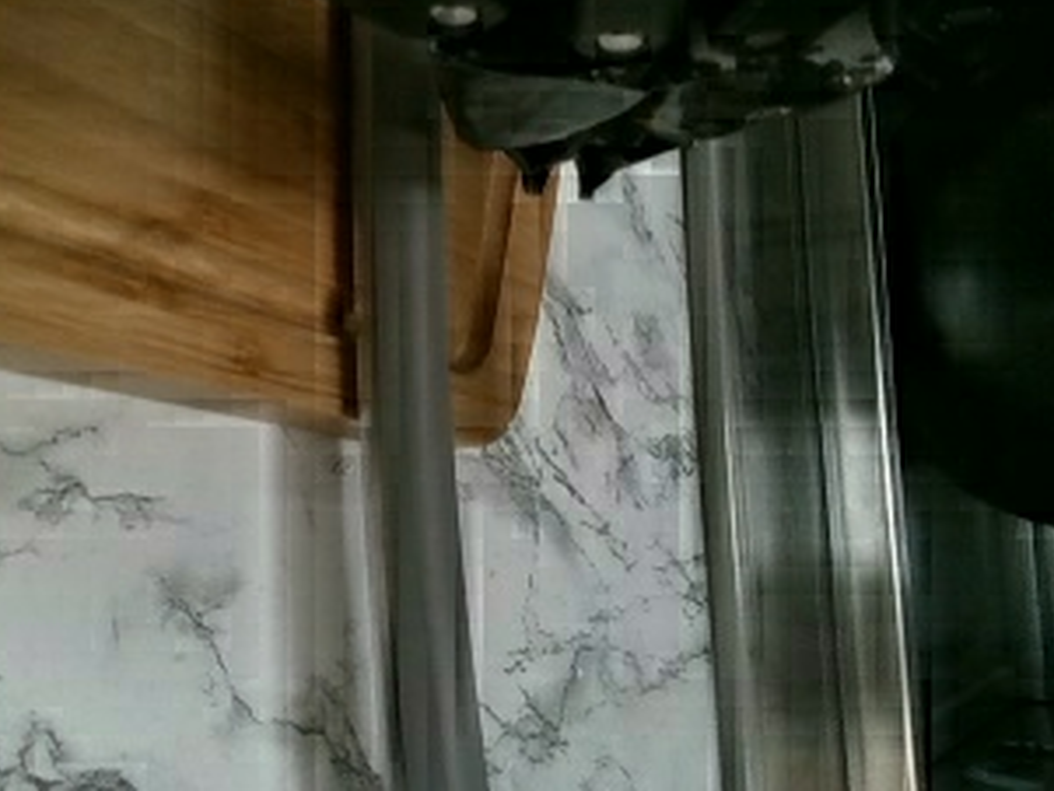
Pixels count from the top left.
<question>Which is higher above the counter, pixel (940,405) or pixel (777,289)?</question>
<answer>pixel (940,405)</answer>
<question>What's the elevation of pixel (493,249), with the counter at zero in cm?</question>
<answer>2.1</answer>
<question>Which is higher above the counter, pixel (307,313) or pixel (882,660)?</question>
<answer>pixel (882,660)</answer>
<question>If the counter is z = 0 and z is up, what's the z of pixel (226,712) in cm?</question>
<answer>0.0</answer>
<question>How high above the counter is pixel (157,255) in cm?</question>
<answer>2.0</answer>
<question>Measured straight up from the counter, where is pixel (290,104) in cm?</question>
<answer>2.0</answer>
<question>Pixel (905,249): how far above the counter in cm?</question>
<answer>5.8</answer>
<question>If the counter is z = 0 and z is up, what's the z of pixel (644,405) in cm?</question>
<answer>0.0</answer>
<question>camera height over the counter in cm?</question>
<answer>16.0</answer>
